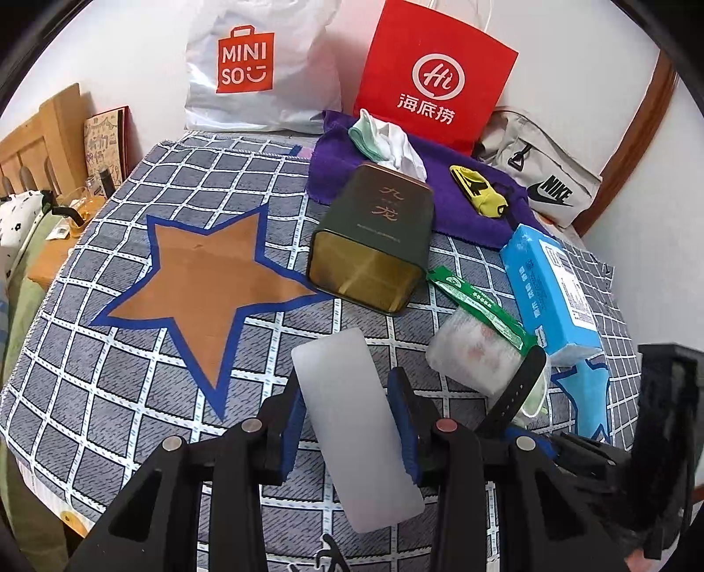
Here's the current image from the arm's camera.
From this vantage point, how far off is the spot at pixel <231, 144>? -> That's 30.1 centimeters.
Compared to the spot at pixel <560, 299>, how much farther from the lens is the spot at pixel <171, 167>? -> 4.4 centimeters, approximately.
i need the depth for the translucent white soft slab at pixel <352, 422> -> 9.0 centimeters or so.
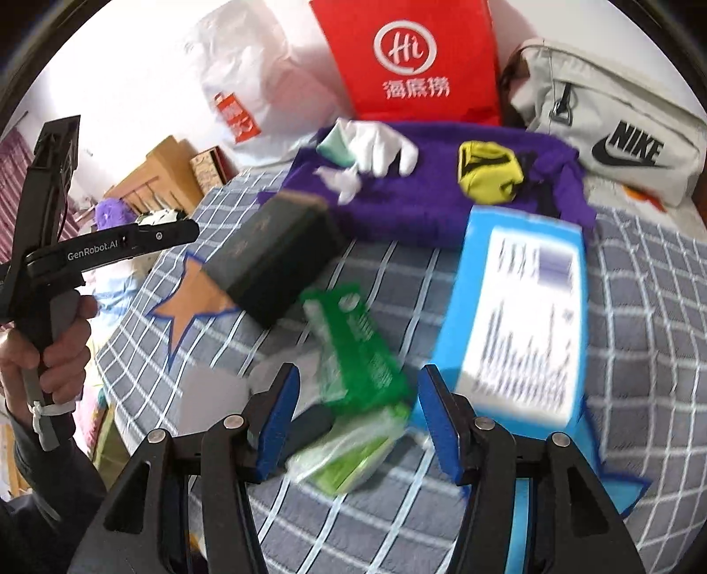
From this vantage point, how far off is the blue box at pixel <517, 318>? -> That's 12.8 centimeters.
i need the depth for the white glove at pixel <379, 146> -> 29.9 centimeters or so.
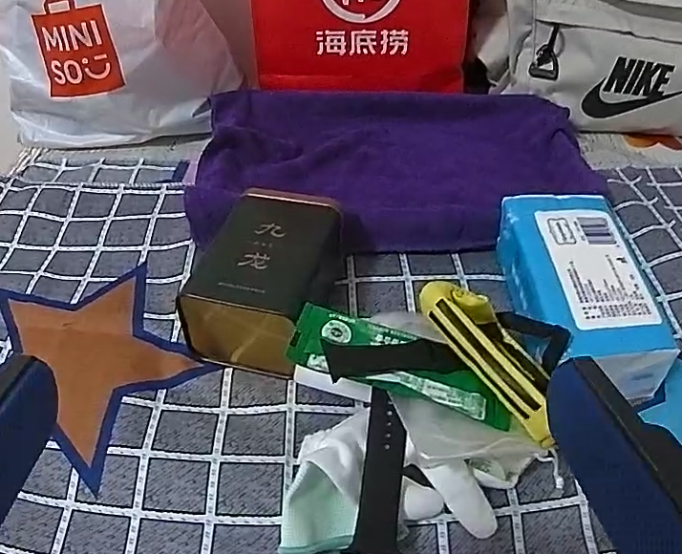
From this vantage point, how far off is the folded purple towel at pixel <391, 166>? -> That's 55.6 centimeters.
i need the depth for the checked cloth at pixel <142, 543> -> 29.3 centimeters or so.
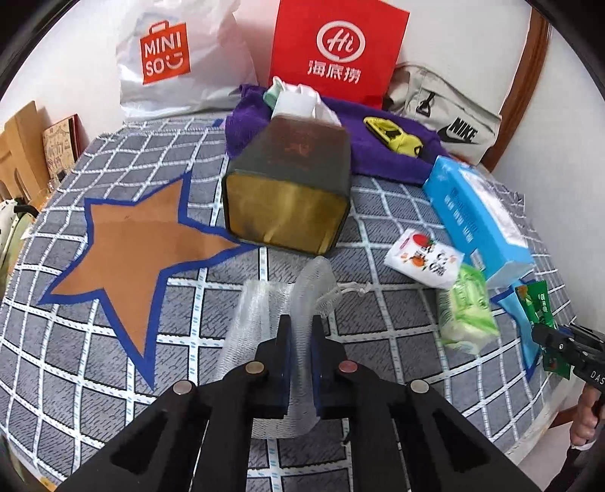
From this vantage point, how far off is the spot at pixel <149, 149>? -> That's 23.0 centimeters.
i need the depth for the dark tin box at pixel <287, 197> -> 13.4 centimeters or so.
